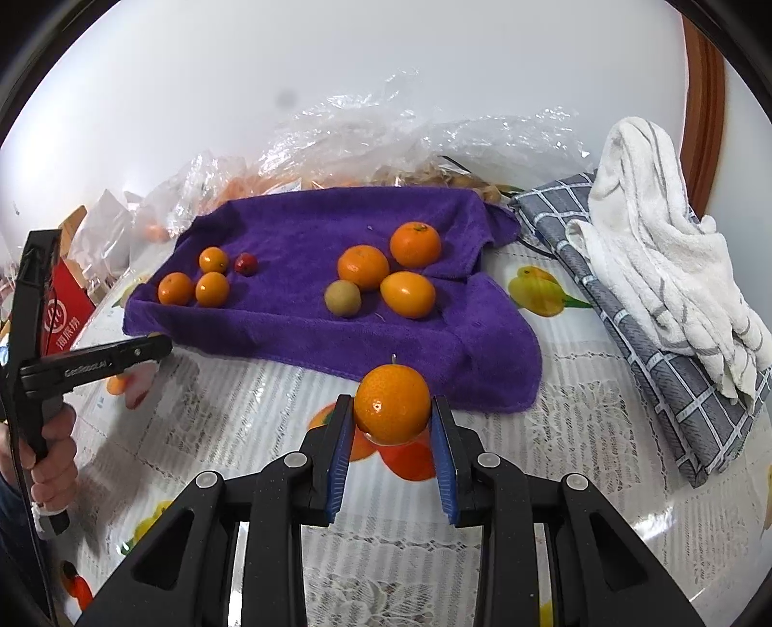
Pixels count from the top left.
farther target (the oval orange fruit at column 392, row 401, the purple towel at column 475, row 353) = purple towel
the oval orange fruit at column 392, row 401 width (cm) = 2.8
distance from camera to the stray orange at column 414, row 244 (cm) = 23.0
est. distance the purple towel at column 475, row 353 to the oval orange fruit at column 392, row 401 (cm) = 6.8
